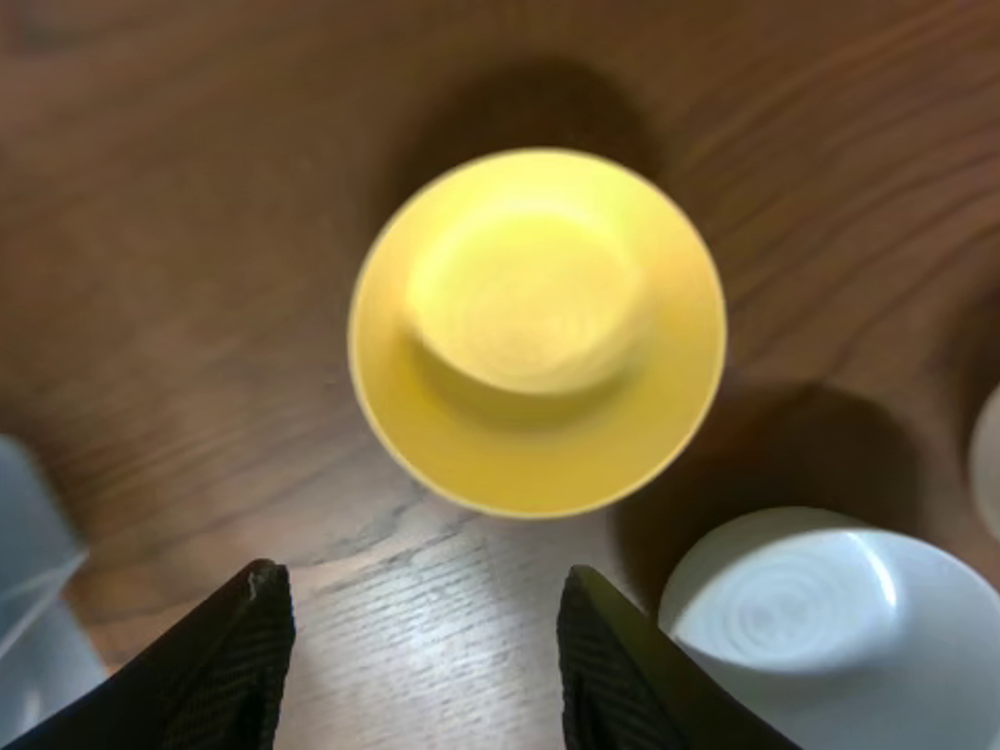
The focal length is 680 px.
Input: To bring the yellow bowl near (536, 315) to the white bowl near (851, 632), is the motion to the right or to the left in the image?
Output: right
Input: In the displayed image, does the yellow bowl near (536, 315) lie down or up relative to the white bowl near (851, 632)?
Output: up
